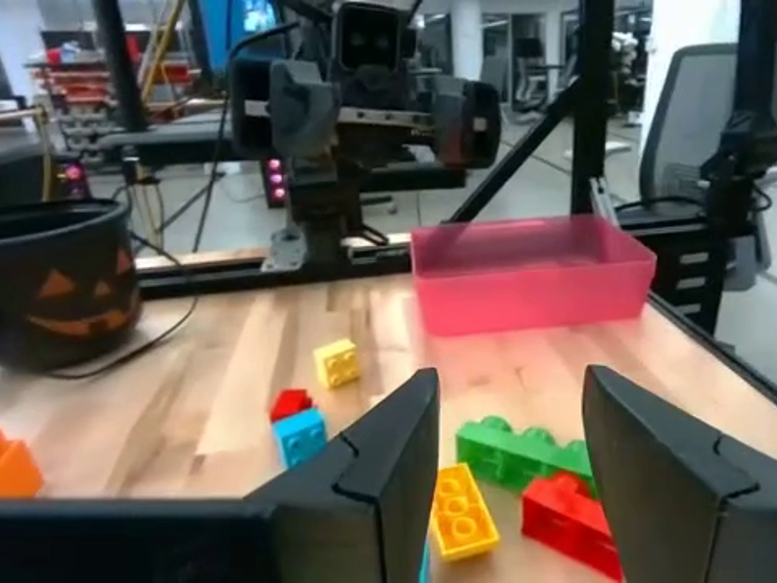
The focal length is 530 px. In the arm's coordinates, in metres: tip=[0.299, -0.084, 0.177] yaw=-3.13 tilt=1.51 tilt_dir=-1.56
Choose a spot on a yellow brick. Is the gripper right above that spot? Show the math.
Yellow brick: pixel (337, 363)
Going straight down, the gripper lands: below the image
Offset right in the image: about -0.128 m
Offset up in the image: about 0.300 m
Image right, in the arm's axes = (cos(yaw), sin(yaw)) = (cos(-3.13), sin(-3.13)) = (-1.000, -0.012)
Image up, in the arm's axes = (-sin(yaw), cos(yaw)) = (0.012, -1.000)
Move = offset right * image right + offset up * image up = -0.128 * (-1.000, -0.012) + 0.300 * (0.012, -1.000) = (0.132, -0.298) m
New position = tip + move = (0.299, -0.084) + (0.132, -0.298) = (0.431, -0.382) m
Distance to move = sqrt(0.132^2 + (-0.298)^2) = 0.326 m
Lined up (within 0.02 m)? 0.326 >= 0.02, so no
